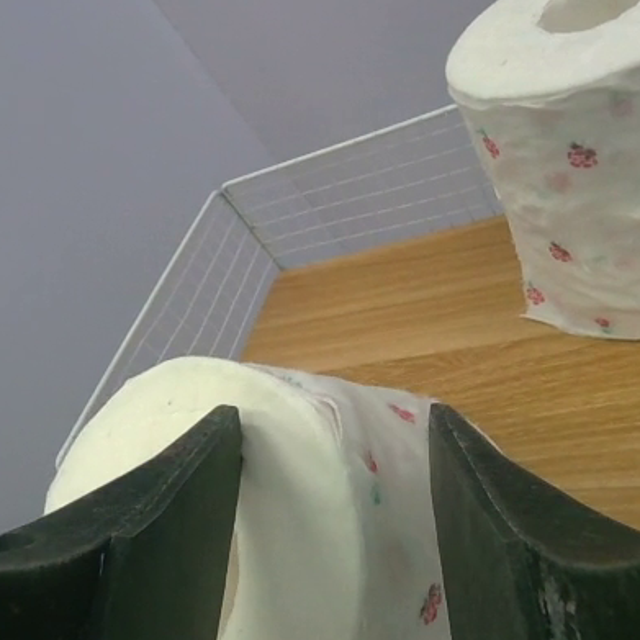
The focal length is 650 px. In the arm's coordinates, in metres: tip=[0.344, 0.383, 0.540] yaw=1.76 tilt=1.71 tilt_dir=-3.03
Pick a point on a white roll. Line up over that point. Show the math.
White roll: pixel (622, 87)
Where the gripper would land: (336, 422)
Gap right in the image ≈ 0.093 m
Gap up in the image ≈ 0.083 m
Image right, in the arm's axes = (cos(yaw), sin(yaw)) = (cos(1.76), sin(1.76)) = (-0.188, 0.982)
Image up, in the arm's axes = (-sin(yaw), cos(yaw)) = (-0.982, -0.188)
Move = gap right · image right + gap up · image up = 0.093 · (-0.188, 0.982) + 0.083 · (-0.982, -0.188) = (-0.099, 0.076) m
Goal = tip + move = (0.344, 0.383) + (-0.099, 0.076) = (0.245, 0.459) m
Length of the move = √((-0.099)² + 0.076²) = 0.125 m
Lined up already (within 0.02 m)? 0.125 ≥ 0.02, so no
